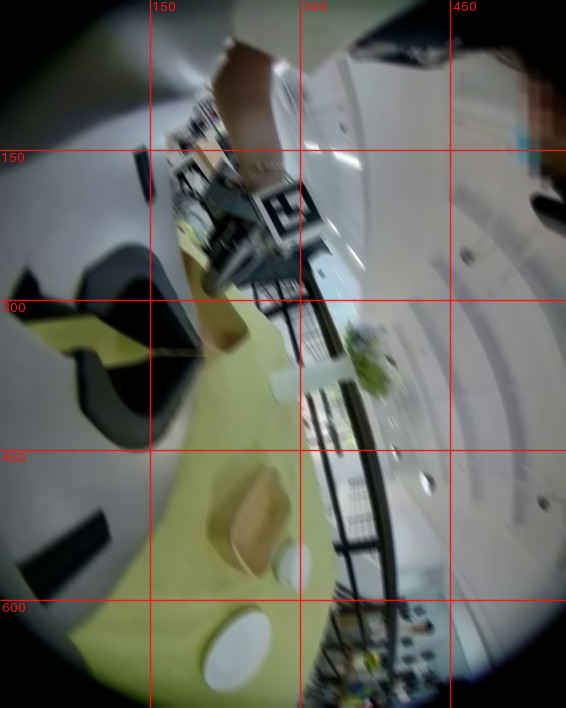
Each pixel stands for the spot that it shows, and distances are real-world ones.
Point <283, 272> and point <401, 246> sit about 2.94m from each other.
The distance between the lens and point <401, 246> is 2.33m.
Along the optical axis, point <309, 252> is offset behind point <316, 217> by 0.69m.
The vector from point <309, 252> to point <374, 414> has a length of 6.37m.
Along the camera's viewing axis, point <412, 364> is 4.01m out.
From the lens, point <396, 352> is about 4.54m away.
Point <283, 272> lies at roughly 0.84m from the camera.
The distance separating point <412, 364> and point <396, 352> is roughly 0.66m.
